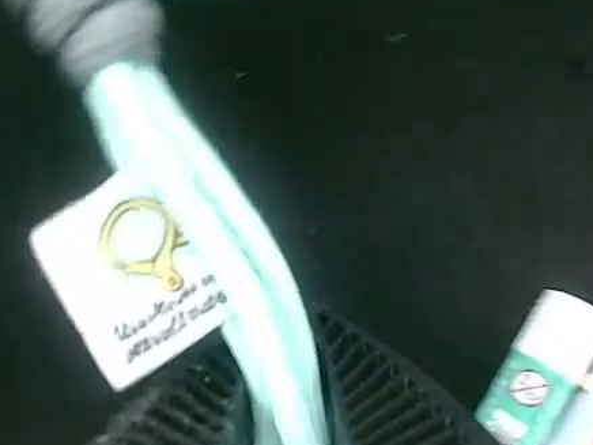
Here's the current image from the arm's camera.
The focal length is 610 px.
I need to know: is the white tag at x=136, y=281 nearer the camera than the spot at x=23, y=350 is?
yep
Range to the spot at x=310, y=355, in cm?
11.8
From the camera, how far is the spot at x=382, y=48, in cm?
17.5
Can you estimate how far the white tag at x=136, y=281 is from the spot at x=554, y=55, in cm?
13.8
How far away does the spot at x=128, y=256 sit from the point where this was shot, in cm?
11.3
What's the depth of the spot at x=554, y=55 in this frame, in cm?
17.9
